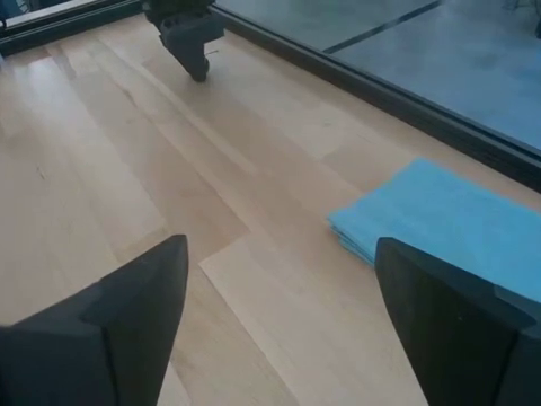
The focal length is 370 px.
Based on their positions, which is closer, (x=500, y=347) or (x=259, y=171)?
(x=500, y=347)

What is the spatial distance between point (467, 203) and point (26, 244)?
0.333 meters

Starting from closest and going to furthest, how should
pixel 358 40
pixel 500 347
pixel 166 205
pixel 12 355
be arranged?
pixel 12 355 → pixel 500 347 → pixel 166 205 → pixel 358 40

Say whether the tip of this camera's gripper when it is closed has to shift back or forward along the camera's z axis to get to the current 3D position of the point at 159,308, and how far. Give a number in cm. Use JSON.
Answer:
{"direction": "back", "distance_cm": 2.7}

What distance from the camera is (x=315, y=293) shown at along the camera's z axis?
235 mm

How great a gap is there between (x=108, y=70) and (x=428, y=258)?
1.645 ft

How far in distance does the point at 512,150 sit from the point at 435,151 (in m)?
0.055

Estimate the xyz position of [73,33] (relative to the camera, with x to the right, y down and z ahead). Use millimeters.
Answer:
(-326, -281, 583)

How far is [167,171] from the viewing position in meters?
0.326

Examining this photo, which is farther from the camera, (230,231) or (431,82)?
(431,82)

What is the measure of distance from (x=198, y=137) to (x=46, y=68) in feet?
1.020

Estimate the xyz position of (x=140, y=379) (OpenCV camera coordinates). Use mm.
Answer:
(-27, 36, 73)

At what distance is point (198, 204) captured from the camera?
29.6 centimetres

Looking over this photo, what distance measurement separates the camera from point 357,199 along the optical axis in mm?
292

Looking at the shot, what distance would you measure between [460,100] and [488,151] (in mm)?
1843

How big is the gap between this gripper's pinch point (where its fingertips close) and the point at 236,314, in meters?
0.131

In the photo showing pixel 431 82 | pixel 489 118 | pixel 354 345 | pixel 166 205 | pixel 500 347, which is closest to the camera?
pixel 500 347

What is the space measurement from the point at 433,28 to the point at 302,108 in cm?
261.1

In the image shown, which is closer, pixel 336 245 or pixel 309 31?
pixel 336 245

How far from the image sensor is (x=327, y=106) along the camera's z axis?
0.388m

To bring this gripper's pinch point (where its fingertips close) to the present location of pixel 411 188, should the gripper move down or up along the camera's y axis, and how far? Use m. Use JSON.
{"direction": "up", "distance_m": 0.029}

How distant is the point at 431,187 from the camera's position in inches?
11.30

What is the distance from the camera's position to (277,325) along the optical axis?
0.727 feet

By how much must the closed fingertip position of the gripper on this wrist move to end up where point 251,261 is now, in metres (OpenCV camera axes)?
(-0.017, 0.022, 0.146)

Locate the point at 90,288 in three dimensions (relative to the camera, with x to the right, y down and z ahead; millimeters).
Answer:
(-38, 18, 74)

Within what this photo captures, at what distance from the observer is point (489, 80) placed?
2.034m

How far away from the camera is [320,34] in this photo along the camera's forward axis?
2572 mm
